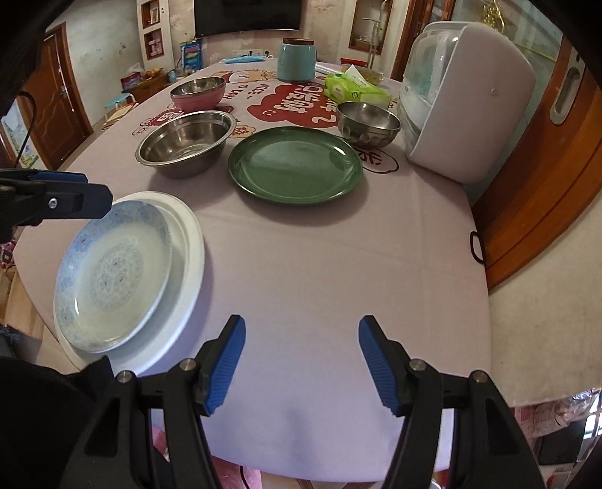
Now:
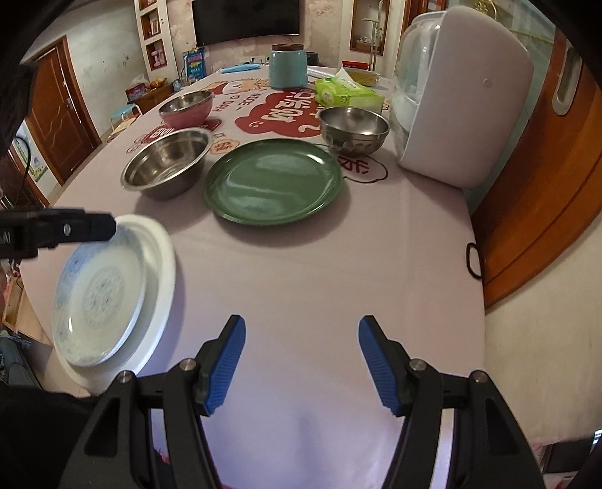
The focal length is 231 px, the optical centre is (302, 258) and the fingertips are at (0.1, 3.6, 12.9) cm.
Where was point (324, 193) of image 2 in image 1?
[345, 180]
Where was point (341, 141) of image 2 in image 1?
[358, 133]
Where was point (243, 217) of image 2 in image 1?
[270, 197]
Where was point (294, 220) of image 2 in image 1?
[318, 202]
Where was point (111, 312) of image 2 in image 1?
[125, 293]
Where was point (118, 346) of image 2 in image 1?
[137, 330]
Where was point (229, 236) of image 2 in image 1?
[256, 215]
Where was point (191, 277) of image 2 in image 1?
[218, 256]
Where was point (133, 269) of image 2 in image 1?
[154, 247]
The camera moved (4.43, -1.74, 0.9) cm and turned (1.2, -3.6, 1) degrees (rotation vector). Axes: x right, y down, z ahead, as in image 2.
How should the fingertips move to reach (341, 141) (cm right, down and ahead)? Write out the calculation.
Match in image 1: (358, 133)
Lens distortion: too large to triangulate
Depth ≈ 28.8 cm
Right of the camera ≈ 5.4 cm
Down from the camera ≈ -16.4 cm
Offset = (right, down, depth) - fingertips = (5.4, -16.4, 28.8) - (0.1, 3.6, 12.9) = (5.3, -20.0, 15.9) cm
If I closed now, would that point be between the fingertips? no
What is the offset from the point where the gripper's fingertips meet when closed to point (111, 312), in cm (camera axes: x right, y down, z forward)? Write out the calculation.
Match in image 1: (125, 293)
Lens distortion: too large to triangulate
Depth ≈ 18.5 cm
Right of the camera ≈ -21.2 cm
Down from the camera ≈ 5.9 cm
Offset = (right, down, depth) - fingertips = (-21.2, 5.9, 18.5) - (0.1, 3.6, 12.9) = (-21.3, 2.3, 5.6) cm
If I closed now, would that point be between the fingertips? no
